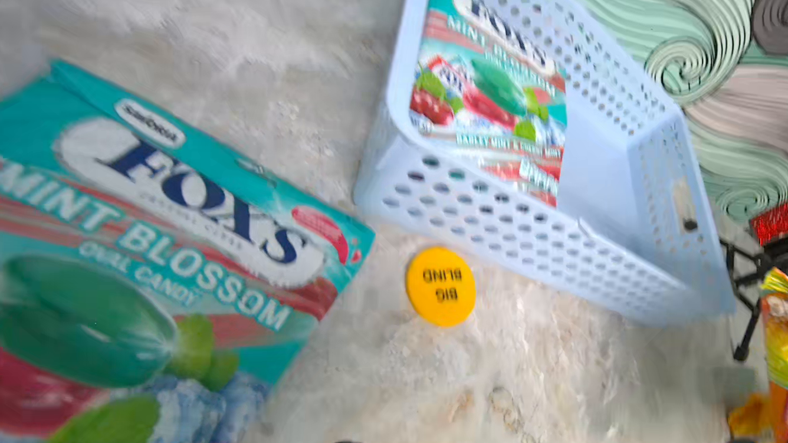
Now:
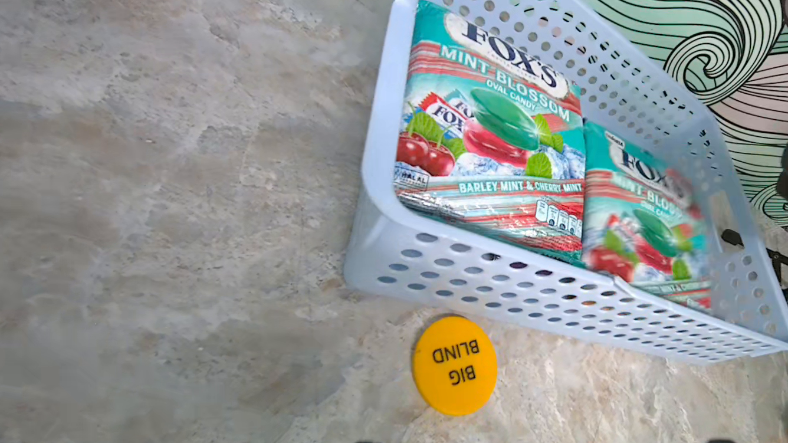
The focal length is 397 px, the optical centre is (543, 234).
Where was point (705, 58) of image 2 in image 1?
[681, 61]
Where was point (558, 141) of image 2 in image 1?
[543, 112]
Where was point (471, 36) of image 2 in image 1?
[474, 12]
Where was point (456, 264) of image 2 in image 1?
[450, 192]
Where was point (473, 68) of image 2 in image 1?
[474, 40]
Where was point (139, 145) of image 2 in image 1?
[190, 66]
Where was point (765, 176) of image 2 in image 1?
[728, 177]
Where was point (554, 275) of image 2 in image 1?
[530, 212]
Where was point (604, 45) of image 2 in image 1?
[589, 37]
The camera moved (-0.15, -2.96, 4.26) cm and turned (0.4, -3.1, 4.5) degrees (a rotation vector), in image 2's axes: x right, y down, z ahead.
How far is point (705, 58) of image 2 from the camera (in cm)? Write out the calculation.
Same point in image 1: (681, 61)
Lens distortion: small, but non-square pixels can throw off triangulation
Estimated depth ≈ 52.3 cm
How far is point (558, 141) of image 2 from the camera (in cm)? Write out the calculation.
Same point in image 1: (543, 112)
Lens distortion: small, but non-square pixels can throw off triangulation
Estimated depth ≈ 28.0 cm
